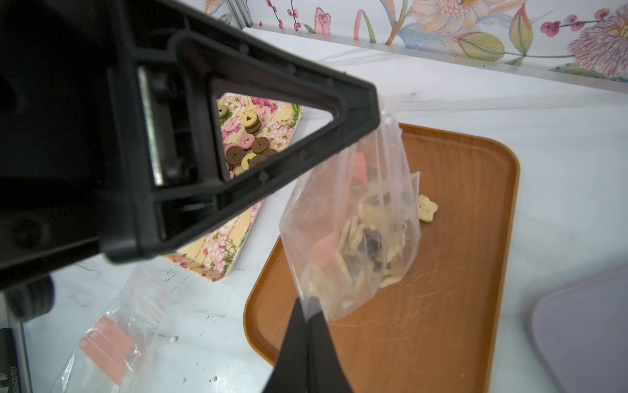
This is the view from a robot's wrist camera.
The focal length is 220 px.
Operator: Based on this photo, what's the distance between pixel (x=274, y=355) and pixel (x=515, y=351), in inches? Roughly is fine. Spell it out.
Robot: eight inches
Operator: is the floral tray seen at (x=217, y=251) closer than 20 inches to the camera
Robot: yep
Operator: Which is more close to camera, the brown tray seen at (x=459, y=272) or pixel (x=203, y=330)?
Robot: the brown tray seen at (x=459, y=272)
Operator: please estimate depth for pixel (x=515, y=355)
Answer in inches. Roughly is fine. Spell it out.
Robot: seven inches
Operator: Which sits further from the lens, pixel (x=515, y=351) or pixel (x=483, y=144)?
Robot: pixel (x=483, y=144)
